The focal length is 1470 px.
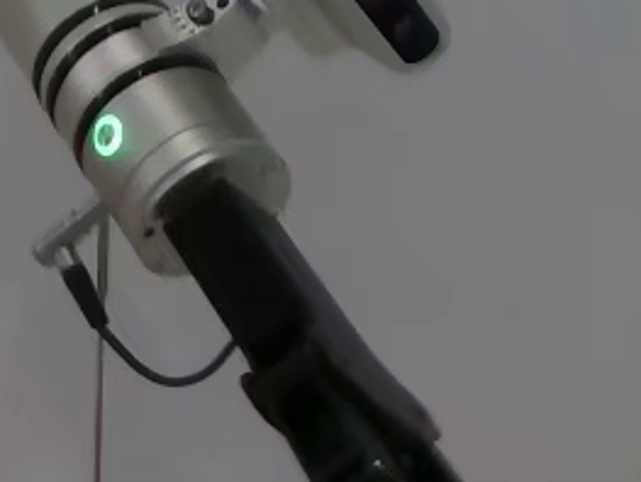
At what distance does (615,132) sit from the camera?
0.819 m

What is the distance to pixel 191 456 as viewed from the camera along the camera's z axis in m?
0.780

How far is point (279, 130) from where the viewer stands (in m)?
0.771

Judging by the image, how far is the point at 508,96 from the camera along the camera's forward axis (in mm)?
800

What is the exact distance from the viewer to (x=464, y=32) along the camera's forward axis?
79.0cm

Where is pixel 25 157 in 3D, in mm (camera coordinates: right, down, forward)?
(-149, -43, 738)

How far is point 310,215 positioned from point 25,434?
0.615 ft

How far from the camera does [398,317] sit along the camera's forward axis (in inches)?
31.48

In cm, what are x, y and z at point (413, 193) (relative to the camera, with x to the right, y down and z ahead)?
(4.9, -2.5, 79.4)

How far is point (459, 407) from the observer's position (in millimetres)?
814

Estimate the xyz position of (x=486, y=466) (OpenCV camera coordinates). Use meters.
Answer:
(0.089, 0.122, 0.821)

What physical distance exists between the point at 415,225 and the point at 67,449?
8.61 inches

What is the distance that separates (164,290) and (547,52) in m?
0.242

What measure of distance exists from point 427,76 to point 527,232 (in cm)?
10.2

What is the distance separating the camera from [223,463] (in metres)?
0.785

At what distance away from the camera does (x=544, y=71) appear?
2.638ft

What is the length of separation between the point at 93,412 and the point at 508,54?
0.290 meters
